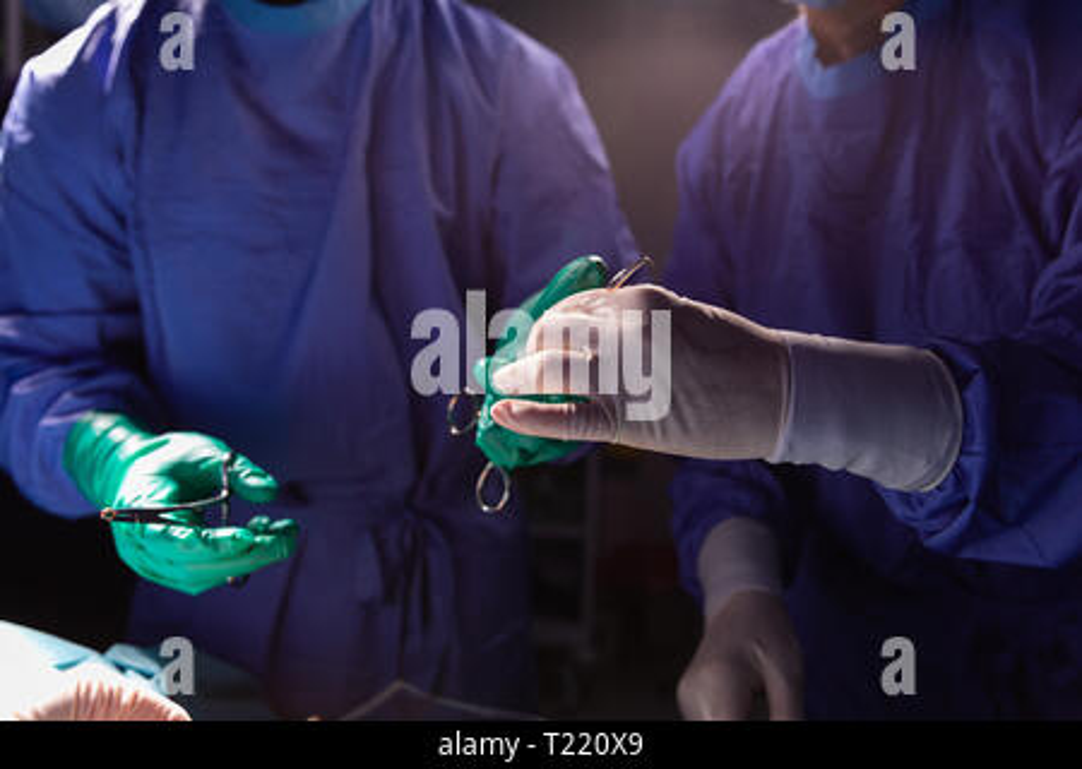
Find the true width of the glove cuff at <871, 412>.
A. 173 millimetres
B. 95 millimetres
B
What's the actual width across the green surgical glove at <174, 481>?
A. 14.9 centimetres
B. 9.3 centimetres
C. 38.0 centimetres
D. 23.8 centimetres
B
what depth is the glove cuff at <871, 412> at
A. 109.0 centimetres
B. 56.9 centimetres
B
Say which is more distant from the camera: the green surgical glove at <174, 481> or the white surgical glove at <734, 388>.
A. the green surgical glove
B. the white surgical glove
A
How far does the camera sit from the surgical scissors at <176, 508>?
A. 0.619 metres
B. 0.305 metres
A
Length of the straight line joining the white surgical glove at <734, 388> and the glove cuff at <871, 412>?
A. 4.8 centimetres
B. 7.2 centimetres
B
